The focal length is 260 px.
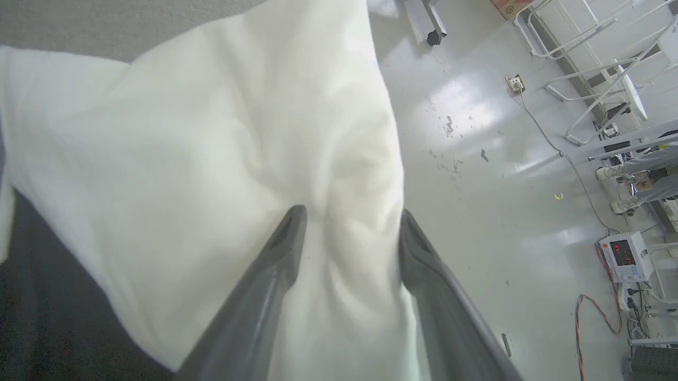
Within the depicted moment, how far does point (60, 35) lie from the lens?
13.1cm

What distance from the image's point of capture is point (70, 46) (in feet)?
0.434

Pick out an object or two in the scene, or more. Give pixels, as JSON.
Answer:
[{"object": "floor", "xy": [476, 158]}]

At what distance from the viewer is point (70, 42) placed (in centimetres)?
13.3

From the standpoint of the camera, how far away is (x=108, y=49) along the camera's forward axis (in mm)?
143

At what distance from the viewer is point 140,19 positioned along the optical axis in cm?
15.9

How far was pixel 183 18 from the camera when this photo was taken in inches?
6.98
